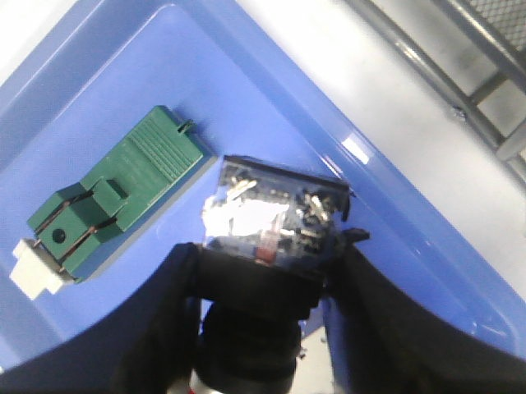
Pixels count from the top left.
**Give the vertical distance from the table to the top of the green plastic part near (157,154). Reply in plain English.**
Its top is 4.3cm up.

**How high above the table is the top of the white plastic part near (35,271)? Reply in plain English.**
Its top is 3.6cm up.

